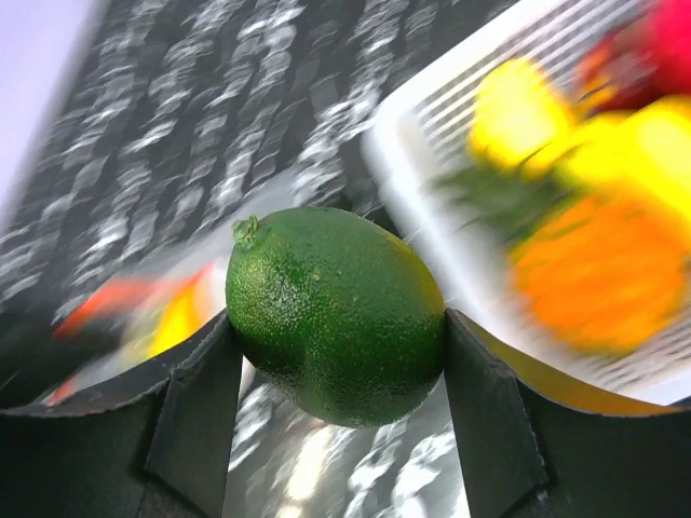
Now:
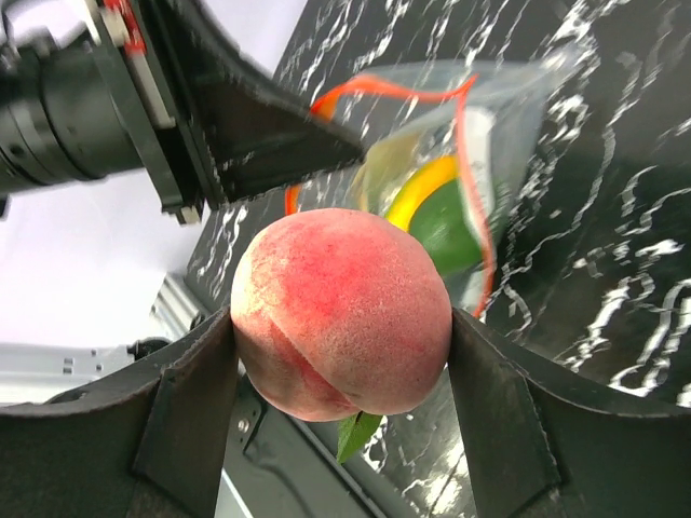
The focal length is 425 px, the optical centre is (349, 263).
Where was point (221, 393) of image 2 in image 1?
on the gripper
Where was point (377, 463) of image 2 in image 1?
out of view
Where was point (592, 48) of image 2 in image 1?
[339, 168]
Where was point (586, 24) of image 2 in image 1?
[334, 146]
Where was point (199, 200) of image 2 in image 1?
moved
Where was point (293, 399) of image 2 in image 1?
moved
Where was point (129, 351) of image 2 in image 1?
out of view
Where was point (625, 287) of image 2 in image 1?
hidden
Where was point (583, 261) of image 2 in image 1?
hidden
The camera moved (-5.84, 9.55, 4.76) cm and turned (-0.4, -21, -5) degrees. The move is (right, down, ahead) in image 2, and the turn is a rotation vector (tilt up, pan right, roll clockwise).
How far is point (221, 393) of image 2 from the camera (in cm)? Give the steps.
In image 1: it moves with the camera, so can't triangulate
Depth by eye ~ 11.9 cm
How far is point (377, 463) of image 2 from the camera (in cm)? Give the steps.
In image 1: out of view, so can't triangulate
Depth by eye ~ 41.3 cm
